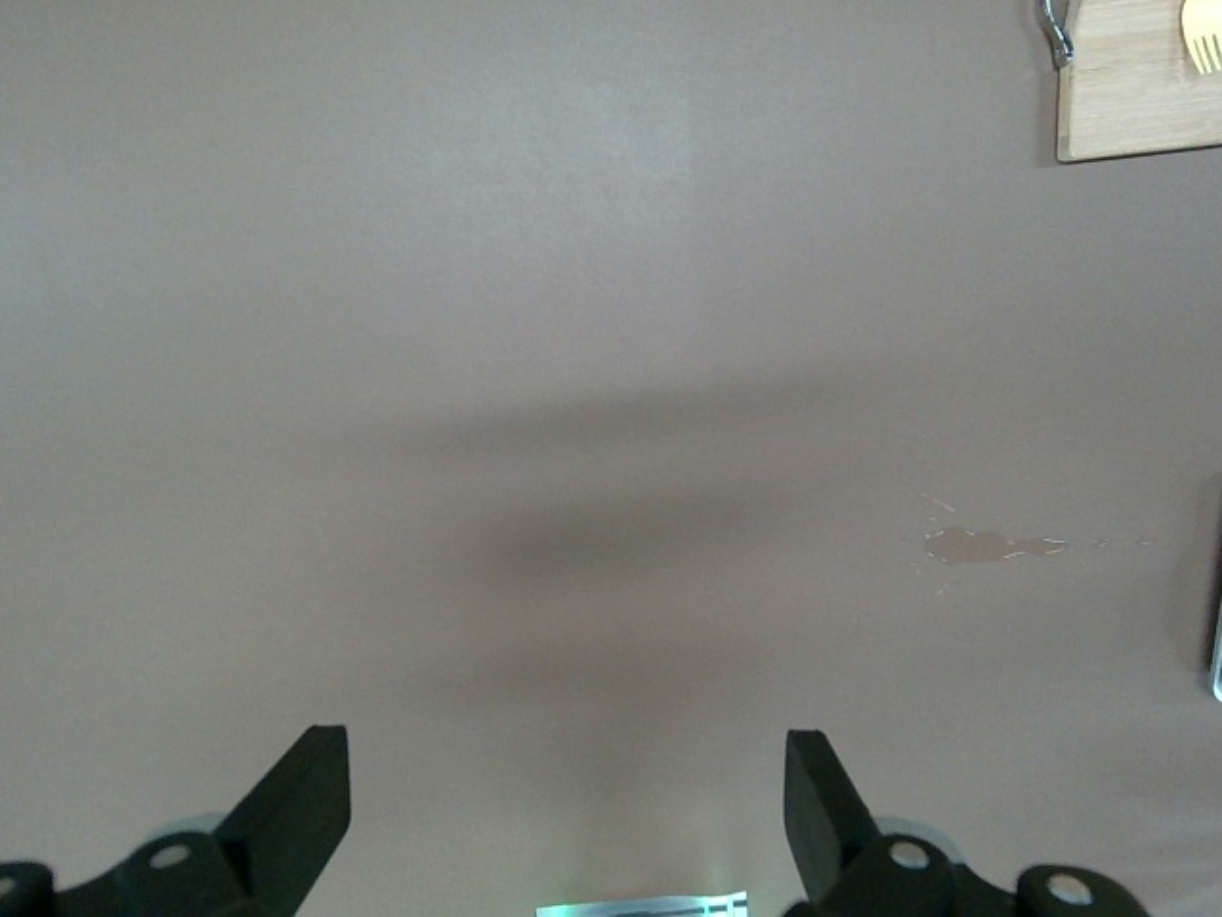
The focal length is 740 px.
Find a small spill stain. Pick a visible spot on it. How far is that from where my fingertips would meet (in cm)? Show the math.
Where the fingertips would meet: pixel (570, 746), depth ≈ 16.4 cm
Small spill stain: pixel (957, 545), depth ≈ 58.2 cm
Ahead = object depth − fingertip depth = 58.2 − 16.4 = 41.8 cm
Right of the fingertips ≈ 27.9 cm
Down from the fingertips ≈ 0.0 cm
Straight-line distance = √(ahead² + right² + down²) = √(41.8² + 27.9² + 0.0²) = 50.3 cm
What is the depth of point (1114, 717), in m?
0.629
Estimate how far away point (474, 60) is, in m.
0.479
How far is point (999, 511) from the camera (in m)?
0.574
